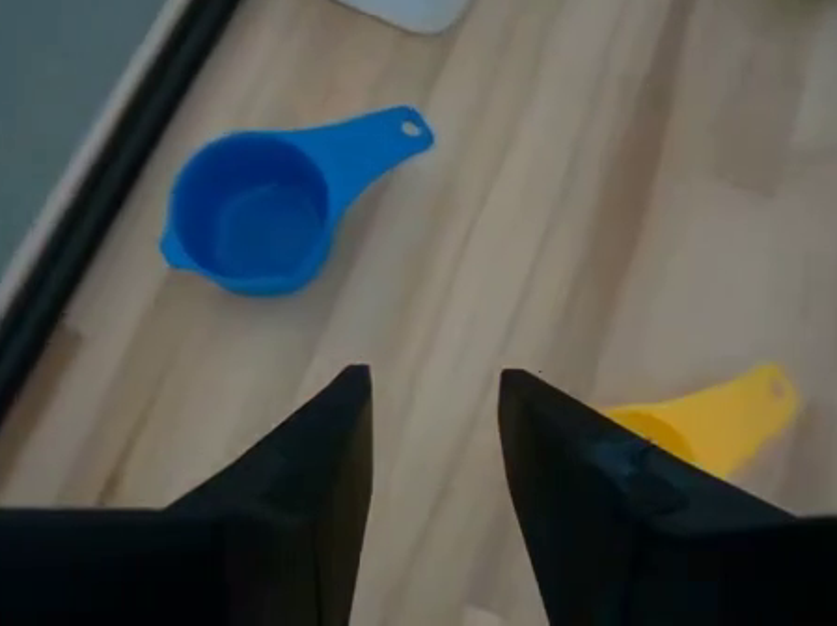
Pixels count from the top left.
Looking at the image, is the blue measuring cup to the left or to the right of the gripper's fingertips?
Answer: left
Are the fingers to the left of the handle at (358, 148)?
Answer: No
